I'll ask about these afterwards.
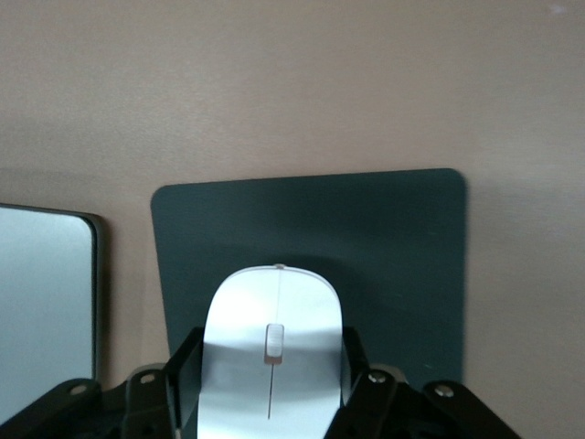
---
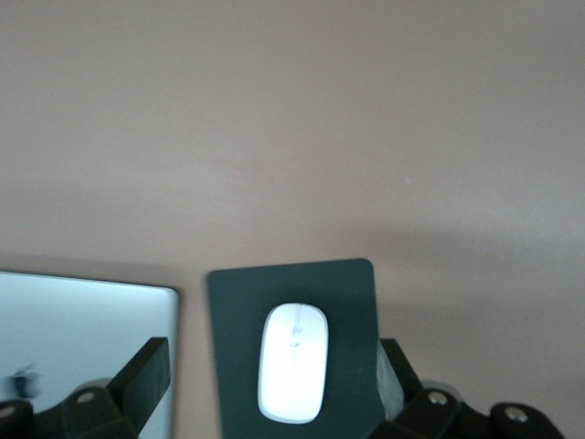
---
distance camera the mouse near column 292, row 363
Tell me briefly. Roughly 0.312 meters from the viewpoint.
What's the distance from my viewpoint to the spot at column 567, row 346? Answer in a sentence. The depth is 0.321 meters.
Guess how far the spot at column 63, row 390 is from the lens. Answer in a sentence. It's about 0.340 meters away.
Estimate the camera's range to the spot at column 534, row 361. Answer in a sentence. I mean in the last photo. Its depth is about 0.322 meters.
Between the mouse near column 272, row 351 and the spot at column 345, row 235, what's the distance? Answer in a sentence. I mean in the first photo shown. It comes to 0.068 meters.
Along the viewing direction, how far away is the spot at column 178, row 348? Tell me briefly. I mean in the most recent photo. 0.340 meters.
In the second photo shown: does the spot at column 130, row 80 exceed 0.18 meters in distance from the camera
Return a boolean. True
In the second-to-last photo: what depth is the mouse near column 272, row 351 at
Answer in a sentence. I'd estimate 0.138 meters.
